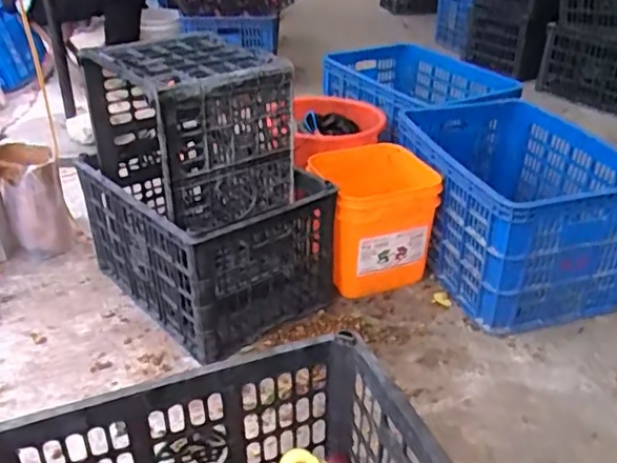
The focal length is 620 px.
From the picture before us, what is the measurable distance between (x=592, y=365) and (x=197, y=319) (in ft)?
2.514

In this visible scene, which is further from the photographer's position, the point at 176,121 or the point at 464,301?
the point at 464,301

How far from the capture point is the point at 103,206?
1.350 m

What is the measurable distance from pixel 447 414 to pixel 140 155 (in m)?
0.869

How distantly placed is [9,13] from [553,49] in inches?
85.79

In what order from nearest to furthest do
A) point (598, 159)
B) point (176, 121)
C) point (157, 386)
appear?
point (157, 386), point (176, 121), point (598, 159)

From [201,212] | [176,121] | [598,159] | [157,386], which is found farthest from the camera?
[598,159]

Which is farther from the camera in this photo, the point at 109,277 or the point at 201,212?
the point at 109,277

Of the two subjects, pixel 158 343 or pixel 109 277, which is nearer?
pixel 158 343

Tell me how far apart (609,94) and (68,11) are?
2132mm

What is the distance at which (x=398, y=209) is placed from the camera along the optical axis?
130.0 cm

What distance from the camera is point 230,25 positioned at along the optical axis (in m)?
2.360

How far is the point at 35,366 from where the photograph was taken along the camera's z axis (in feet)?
3.901

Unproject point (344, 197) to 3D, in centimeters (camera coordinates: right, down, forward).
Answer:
(7.3, -6.9, 126.6)

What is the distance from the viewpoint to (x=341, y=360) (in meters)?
0.860

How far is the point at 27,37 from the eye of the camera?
2518mm

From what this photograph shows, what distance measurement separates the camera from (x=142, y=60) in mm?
1211

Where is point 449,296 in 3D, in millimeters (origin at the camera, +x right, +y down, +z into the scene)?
(312, 143, 1370)

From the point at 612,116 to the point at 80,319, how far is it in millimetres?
1984

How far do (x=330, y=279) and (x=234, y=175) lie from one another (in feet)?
1.037

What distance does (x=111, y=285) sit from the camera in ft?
4.614

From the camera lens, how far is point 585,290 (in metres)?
1.284

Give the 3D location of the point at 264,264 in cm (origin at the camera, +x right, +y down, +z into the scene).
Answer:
(-9.0, 6.8, 127.0)
